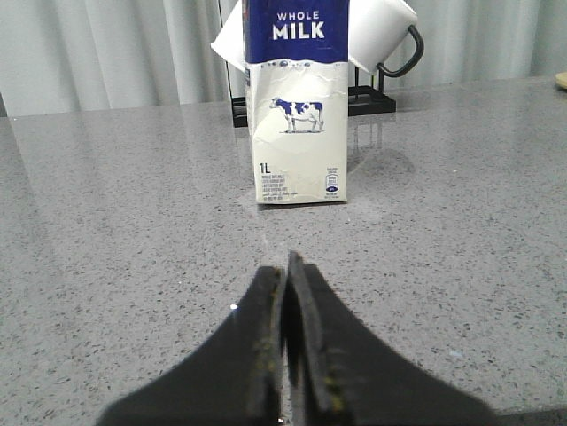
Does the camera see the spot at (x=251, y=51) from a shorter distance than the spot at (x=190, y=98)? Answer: yes
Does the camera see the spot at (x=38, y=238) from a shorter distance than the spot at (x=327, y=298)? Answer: no
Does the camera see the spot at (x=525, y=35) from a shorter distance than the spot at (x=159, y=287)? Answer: no
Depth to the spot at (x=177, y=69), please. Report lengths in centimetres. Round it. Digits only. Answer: 73
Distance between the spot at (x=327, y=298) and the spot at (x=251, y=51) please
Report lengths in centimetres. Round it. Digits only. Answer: 25
